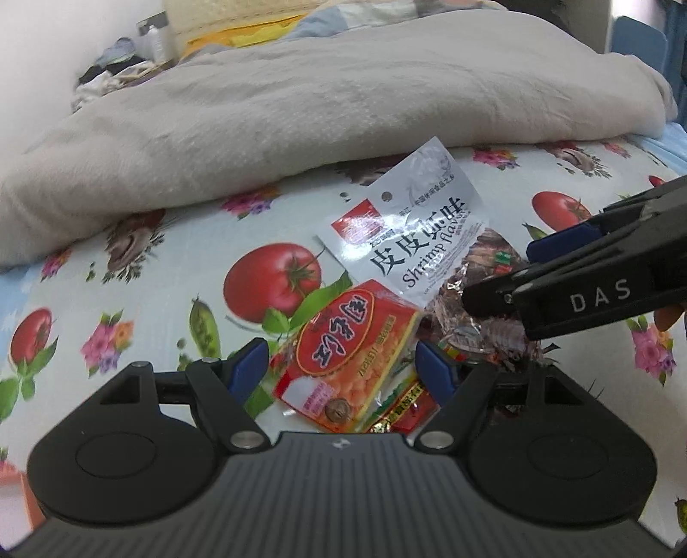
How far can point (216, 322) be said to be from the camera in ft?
0.633

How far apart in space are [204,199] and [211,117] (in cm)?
7.7

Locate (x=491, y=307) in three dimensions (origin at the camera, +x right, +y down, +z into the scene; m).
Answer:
(0.073, 0.019, 0.144)

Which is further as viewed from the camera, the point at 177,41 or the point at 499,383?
the point at 177,41

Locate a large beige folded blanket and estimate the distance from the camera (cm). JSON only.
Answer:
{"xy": [326, 99], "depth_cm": 25.7}

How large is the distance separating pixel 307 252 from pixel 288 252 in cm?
1.4

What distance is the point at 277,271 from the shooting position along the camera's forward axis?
8.53 inches

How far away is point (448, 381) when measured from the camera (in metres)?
0.103

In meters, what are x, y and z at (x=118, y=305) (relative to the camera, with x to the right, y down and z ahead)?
(-0.179, 0.029, 0.210)

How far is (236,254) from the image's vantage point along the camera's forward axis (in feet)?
0.763

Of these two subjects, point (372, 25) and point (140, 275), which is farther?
point (372, 25)

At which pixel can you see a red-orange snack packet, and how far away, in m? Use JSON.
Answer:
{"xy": [348, 356], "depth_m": 0.152}

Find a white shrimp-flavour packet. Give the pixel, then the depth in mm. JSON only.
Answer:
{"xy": [412, 241], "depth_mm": 215}

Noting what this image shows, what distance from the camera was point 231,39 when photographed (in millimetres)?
977

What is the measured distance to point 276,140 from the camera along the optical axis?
248 millimetres

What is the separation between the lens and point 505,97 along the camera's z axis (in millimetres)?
273

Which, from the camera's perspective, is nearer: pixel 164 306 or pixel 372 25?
pixel 164 306

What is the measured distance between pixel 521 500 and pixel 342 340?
0.123 meters

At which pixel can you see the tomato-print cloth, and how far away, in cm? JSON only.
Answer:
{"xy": [172, 275], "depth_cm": 22.5}

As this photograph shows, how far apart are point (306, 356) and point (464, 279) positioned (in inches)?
3.92

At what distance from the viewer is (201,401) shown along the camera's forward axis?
73 millimetres
